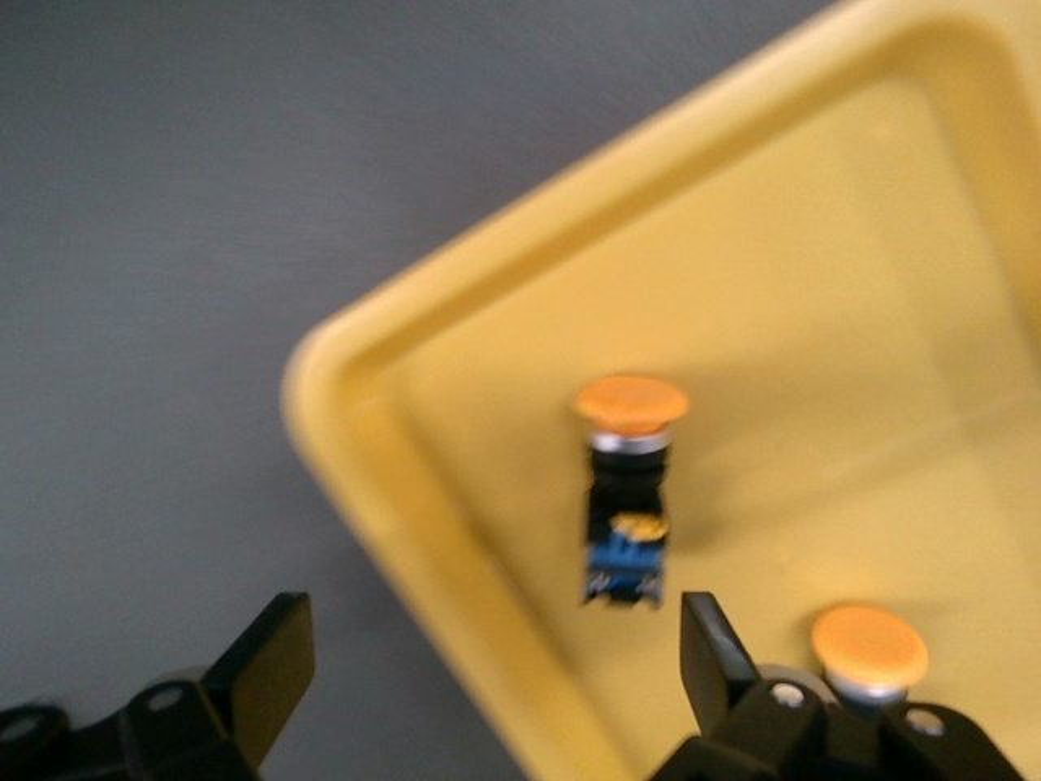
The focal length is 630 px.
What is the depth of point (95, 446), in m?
0.287
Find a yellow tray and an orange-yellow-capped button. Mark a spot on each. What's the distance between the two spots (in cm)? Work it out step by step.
Yellow tray: at (807, 248), depth ≈ 21.9 cm
Orange-yellow-capped button: at (627, 405), depth ≈ 21.6 cm
Offset across the image ≈ 8.4 cm
Depth offset = 21.9 − 21.6 = 0.3 cm
Straight-line distance = √(offset across the image² + depth offset²) = √(8.4² + 0.3²) = 8.4 cm
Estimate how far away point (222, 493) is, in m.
0.284
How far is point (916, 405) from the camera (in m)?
0.229
